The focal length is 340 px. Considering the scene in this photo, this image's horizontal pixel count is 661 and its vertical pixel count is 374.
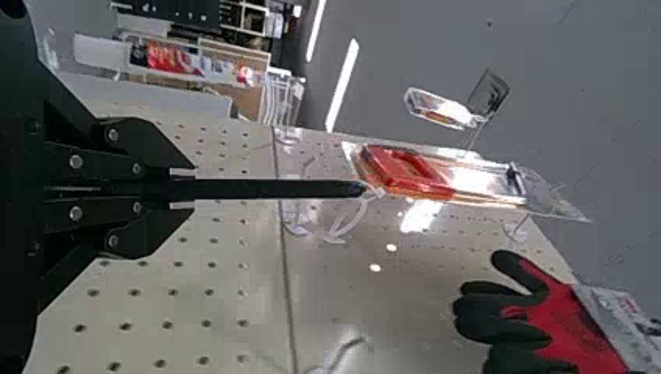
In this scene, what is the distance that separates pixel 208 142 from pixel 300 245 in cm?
20.2

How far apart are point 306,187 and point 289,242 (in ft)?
0.754

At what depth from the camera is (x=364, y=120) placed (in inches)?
122.60

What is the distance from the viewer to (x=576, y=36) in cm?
141.2

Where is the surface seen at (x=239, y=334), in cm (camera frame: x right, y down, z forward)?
(-7.5, 11.8, 27.3)

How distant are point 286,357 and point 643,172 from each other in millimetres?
1390

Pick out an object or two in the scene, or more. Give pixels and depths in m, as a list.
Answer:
- wrench (432,175): 0.357 m

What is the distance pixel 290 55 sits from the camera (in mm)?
5868

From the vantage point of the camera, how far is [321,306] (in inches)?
12.35

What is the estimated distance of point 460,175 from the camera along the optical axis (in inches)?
14.99

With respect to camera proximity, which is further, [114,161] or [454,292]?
[454,292]

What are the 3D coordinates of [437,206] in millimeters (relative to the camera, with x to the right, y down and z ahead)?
(152, 25, 488)

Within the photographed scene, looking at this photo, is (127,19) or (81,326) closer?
(81,326)

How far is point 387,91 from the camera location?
2828 mm

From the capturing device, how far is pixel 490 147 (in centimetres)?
177.0

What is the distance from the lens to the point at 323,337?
29.1 centimetres

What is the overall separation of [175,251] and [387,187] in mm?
210

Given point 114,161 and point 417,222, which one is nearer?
point 114,161
